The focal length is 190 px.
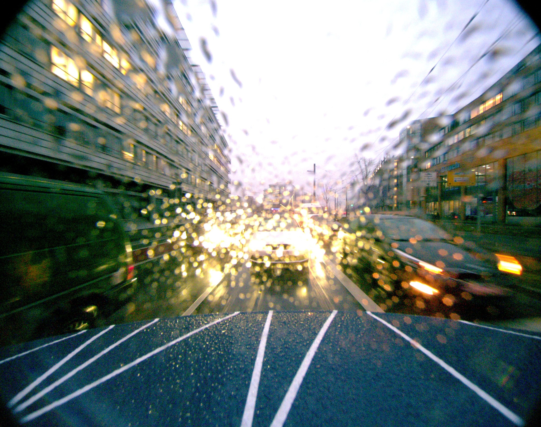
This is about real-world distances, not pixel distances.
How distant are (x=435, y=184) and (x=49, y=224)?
36.4 metres

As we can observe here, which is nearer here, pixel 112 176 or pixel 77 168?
pixel 77 168

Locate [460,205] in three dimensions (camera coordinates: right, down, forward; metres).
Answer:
(40.67, -2.15, 40.95)

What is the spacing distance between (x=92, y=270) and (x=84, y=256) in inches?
6.7

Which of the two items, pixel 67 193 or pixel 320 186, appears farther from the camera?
pixel 320 186

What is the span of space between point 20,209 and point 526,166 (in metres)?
49.4

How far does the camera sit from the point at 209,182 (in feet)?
118

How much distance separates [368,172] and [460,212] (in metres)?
44.9

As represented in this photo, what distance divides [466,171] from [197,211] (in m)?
40.2

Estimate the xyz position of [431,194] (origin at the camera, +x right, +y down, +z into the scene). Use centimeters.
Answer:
(1952, -253, 2325)

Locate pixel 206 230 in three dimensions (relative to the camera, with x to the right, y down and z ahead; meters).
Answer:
(-2.45, 0.56, 7.19)

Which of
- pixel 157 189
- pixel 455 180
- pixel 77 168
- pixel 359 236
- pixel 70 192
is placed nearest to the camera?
pixel 359 236

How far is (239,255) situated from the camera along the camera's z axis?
7.73 m

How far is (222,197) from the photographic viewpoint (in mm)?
36511

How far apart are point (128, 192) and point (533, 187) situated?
52159 millimetres

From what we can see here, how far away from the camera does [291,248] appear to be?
5497 millimetres

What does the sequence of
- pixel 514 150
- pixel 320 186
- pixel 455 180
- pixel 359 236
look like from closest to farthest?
pixel 359 236 < pixel 320 186 < pixel 455 180 < pixel 514 150

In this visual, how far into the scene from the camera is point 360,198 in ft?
150

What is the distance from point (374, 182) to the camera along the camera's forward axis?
12.5m

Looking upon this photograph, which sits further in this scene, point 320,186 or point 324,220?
point 320,186

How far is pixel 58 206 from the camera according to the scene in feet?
6.29

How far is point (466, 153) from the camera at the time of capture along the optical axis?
127 ft

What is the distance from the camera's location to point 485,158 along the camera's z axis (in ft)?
114
